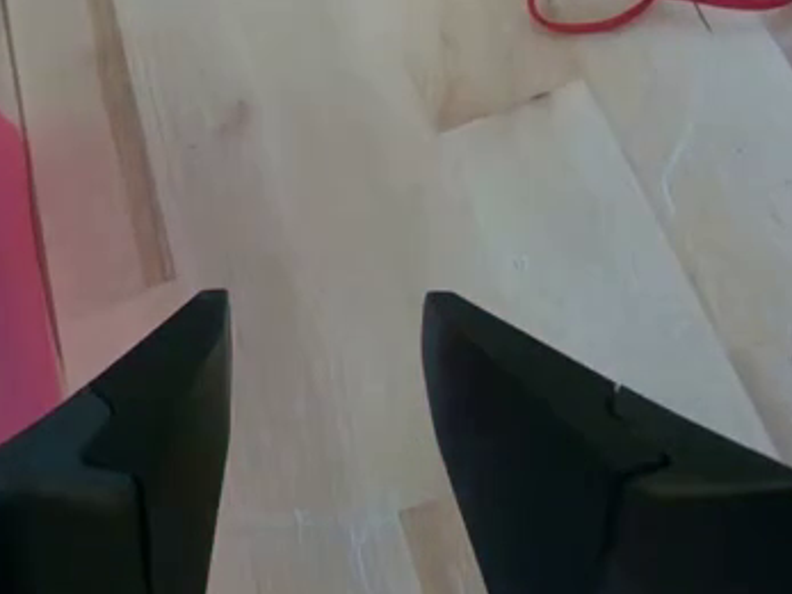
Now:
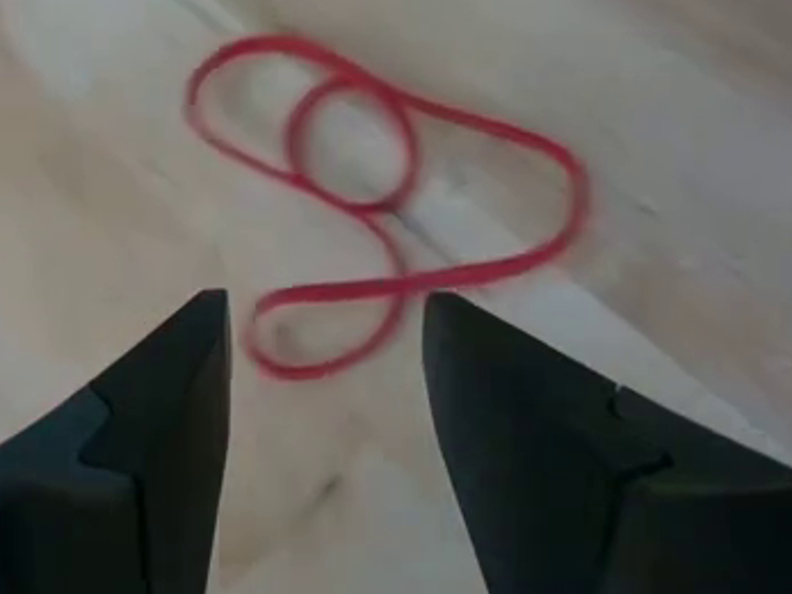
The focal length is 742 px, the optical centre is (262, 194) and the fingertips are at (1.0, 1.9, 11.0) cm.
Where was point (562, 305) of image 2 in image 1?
[753, 48]
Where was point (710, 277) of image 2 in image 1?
out of view
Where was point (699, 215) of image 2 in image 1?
out of view
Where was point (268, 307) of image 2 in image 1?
out of view
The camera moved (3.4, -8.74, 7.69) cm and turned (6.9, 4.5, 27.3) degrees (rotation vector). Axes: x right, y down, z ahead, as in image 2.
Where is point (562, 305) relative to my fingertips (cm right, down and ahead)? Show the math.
Same point in image 1: (753, 48)
Lens distortion: small
With the camera's turn undone = (753, 48) rotated by (-6.9, -4.5, -27.3) degrees = (571, -39)
Disparity in y = -39 − 305 = -344 px
Pixels from centre = -39 − 194 = -233 px
Depth = (focal length × move down − pixels from centre × move ahead) / disparity = (742 × (-8.74) − (-233) × 7.69) / (-344) = (-6485.08 − (-1791.77)) / (-344) = -4693.31 / (-344) = 13.6 cm
Right of the camera = (x − centre x) × depth / focal length = (562 − 262) × 13.6 / 742 = 5.5 cm
Down from the camera = (y − centre y) × depth / focal length = (305 − 194) × 13.6 / 742 = 2.0 cm
Offset = (right, down, depth) − fingertips = (5.5, 2.0, 13.6) − (1.0, 1.9, 11.0) = (4.5, 0.1, 2.6) cm
Between the fingers? no
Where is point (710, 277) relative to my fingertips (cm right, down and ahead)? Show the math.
Same point in image 1: out of view, so can't triangulate
Depth by eye ≈ 12.3 cm
Right of the camera = (x − centre x) × depth / focal length = (710 − 262) × 12.3 / 742 = 7.4 cm
Down from the camera = (y − centre y) × depth / focal length = (277 − 194) × 12.3 / 742 = 1.4 cm
Offset = (right, down, depth) − fingertips = (7.4, 1.4, 12.3) − (1.0, 1.9, 11.0) = (6.4, -0.5, 1.3) cm
Between the fingers? no
